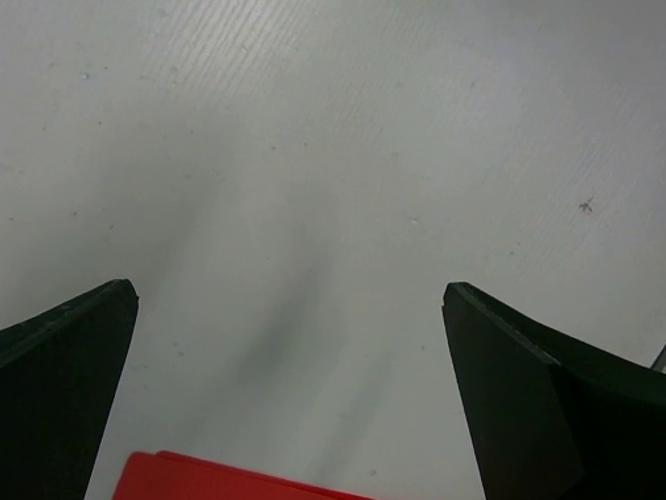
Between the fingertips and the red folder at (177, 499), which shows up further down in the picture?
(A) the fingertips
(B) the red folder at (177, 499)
B
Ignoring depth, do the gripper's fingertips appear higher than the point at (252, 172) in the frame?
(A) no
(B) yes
A
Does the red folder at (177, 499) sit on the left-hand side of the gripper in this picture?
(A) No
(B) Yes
B
